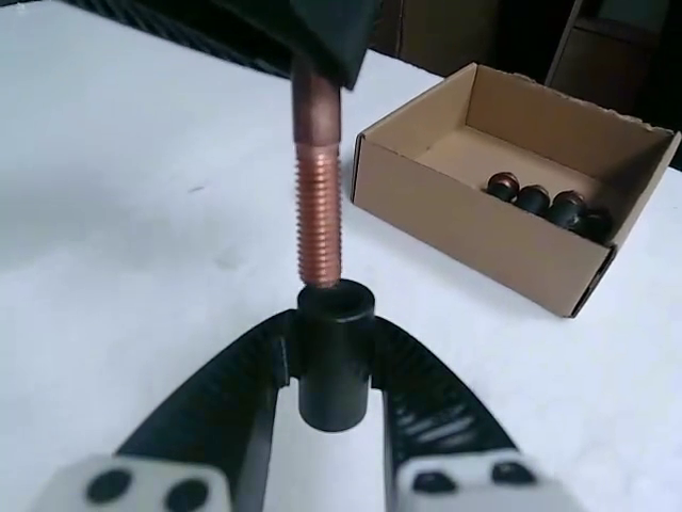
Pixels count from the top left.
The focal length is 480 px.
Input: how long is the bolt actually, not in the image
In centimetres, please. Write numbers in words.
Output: five centimetres
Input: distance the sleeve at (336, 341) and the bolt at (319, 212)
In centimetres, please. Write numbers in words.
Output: four centimetres
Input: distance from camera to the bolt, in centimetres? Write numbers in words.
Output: eleven centimetres
